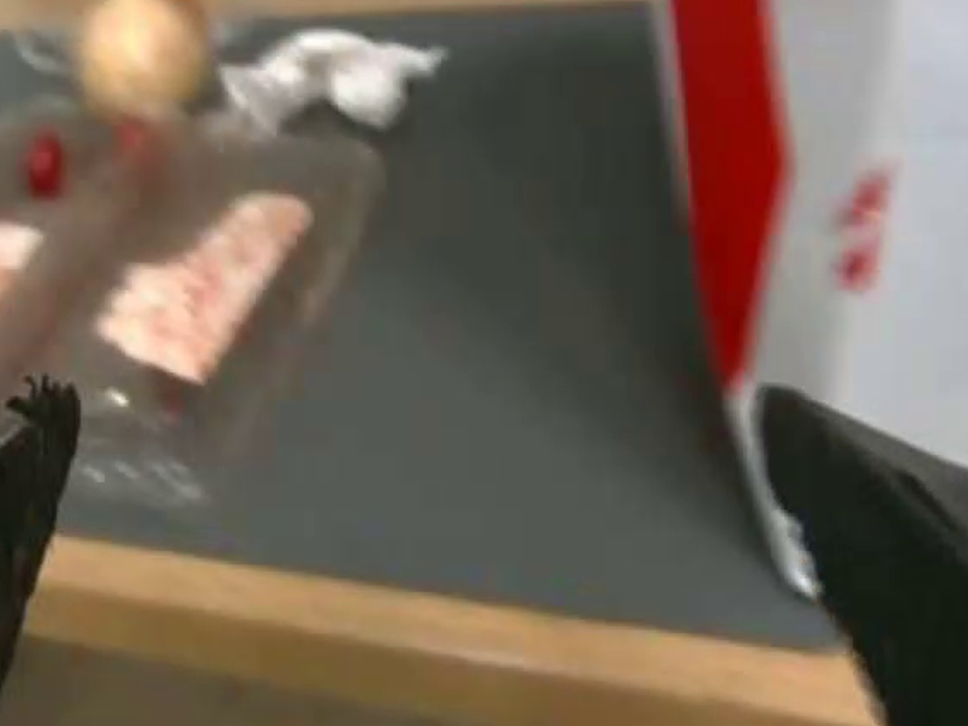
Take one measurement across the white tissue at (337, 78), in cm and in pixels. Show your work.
Physical size ≈ 12.1 cm
Edges: (222, 82), (426, 76)
Size in pixels = sqrt((426 - 222)^2 + (82 - 76)^2) = 204 px
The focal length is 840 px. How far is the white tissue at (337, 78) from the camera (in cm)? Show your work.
Depth = focal length * physical size / size in pixels = 840 * 12.1 / 204 = 49.8 cm
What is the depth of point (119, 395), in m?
0.31
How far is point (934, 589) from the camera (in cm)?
9.1
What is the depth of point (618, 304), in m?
0.32
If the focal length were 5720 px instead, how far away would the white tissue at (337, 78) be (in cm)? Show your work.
Depth = focal length * physical size / size in pixels = 5720 * 12.1 / 204 = 339.3 cm
